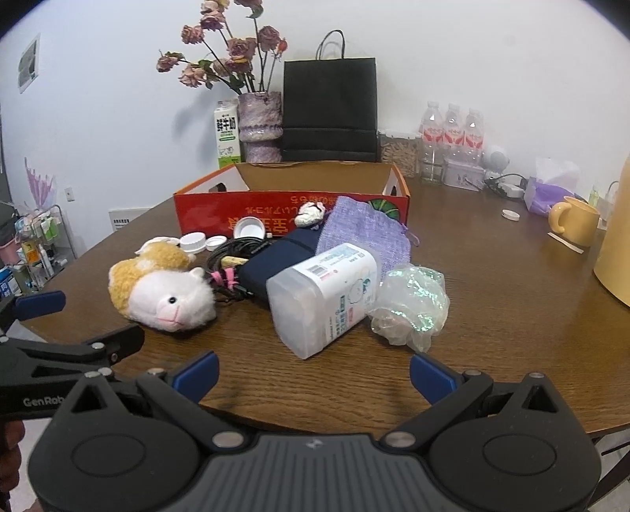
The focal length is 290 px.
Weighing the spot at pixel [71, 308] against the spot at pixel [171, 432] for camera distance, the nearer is the spot at pixel [171, 432].
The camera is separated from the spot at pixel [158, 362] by 22.0 cm.
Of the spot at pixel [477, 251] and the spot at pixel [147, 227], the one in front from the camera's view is the spot at pixel [477, 251].
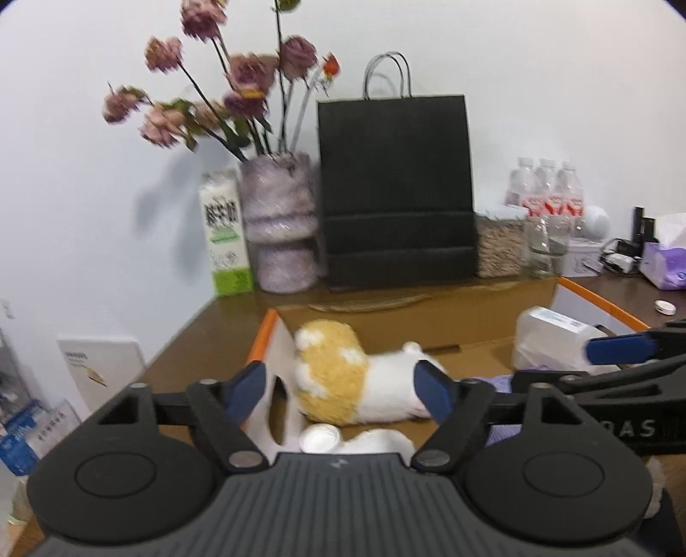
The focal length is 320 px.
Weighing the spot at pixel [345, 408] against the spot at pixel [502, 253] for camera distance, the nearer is the spot at pixel [345, 408].
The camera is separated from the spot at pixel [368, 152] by 49.2 cm.
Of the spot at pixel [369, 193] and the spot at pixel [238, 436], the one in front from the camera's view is the spot at pixel [238, 436].
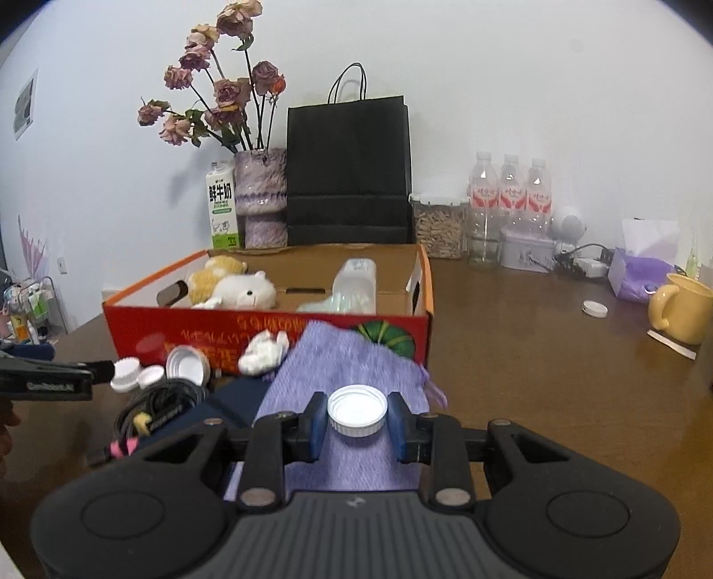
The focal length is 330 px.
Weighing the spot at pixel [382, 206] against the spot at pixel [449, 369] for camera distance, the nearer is the spot at pixel [449, 369].
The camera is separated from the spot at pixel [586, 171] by 56.7 cm.
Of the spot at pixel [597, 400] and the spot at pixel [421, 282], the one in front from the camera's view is the spot at pixel [597, 400].
